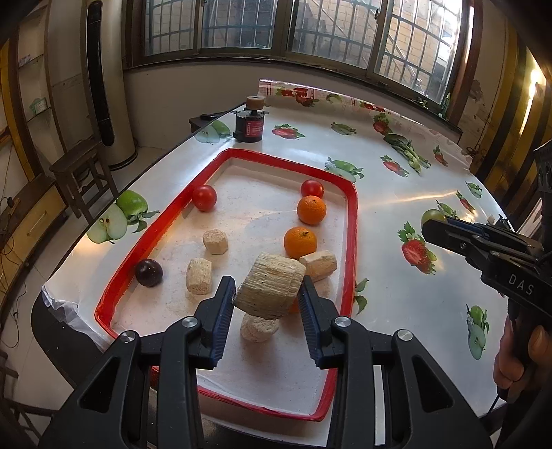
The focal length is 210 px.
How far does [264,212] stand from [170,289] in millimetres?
147

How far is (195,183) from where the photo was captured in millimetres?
261

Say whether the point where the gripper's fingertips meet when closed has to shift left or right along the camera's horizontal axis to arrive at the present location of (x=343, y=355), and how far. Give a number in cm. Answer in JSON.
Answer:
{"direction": "right", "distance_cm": 3.0}

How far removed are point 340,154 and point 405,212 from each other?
0.620ft

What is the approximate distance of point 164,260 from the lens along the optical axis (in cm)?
20.7

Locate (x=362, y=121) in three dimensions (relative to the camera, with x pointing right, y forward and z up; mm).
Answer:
(320, 586, 344)

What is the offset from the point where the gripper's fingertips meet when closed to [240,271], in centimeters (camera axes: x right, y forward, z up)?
(-2.4, 8.0, -1.0)

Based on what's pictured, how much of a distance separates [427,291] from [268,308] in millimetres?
241

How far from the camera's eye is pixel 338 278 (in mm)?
217

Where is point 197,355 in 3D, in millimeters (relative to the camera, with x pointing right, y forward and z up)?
(-25, 66, -48)

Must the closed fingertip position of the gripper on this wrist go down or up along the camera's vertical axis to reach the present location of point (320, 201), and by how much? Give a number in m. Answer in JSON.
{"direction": "up", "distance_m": 0.066}

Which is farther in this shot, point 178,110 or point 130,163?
point 130,163

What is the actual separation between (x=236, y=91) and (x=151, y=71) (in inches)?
31.90

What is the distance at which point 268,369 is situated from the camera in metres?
0.149

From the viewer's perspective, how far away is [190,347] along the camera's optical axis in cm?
6.8

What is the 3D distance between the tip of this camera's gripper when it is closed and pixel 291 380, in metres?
0.097

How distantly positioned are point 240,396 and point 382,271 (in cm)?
20.6

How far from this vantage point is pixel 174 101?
4.657 feet

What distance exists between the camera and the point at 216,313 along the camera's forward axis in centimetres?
8.6

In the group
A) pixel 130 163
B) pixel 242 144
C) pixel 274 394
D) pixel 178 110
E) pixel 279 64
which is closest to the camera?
pixel 274 394

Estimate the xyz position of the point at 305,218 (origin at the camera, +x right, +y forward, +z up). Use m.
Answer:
(0.048, 0.251, 0.010)

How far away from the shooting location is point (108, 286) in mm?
148

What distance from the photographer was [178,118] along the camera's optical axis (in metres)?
1.537

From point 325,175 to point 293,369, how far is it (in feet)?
0.851

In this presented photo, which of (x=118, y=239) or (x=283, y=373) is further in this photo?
(x=118, y=239)

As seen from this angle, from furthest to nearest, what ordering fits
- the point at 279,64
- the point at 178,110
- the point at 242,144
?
the point at 178,110 > the point at 279,64 > the point at 242,144
